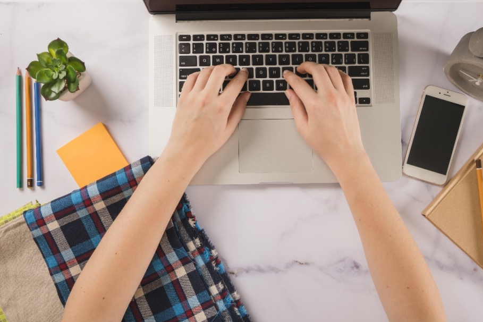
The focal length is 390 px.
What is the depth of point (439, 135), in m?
0.792
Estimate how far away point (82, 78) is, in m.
0.781
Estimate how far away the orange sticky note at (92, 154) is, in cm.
79.7
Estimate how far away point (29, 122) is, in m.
0.801
